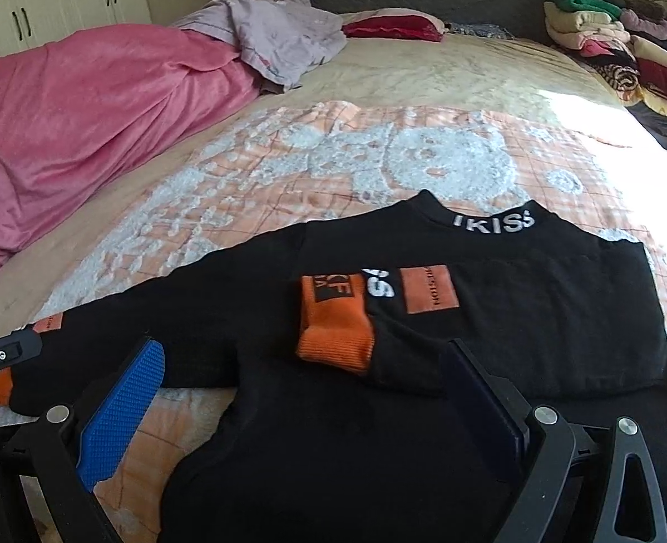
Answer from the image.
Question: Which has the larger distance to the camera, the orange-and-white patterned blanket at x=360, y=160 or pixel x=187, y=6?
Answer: pixel x=187, y=6

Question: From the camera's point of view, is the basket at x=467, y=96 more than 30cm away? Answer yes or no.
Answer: not in view

